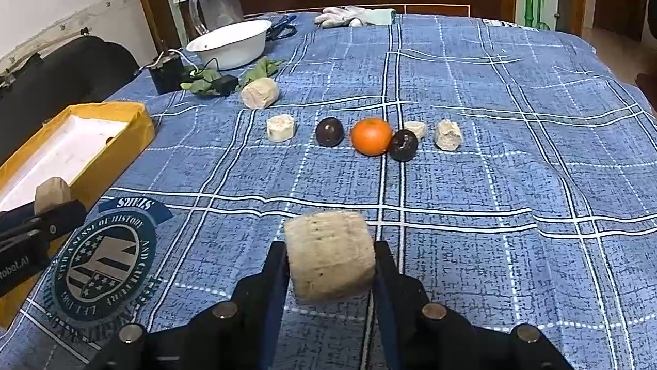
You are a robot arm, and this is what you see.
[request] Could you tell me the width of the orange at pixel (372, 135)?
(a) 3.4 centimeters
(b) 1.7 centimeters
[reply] a
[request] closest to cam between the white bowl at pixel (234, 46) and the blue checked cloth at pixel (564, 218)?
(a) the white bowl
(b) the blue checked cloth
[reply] b
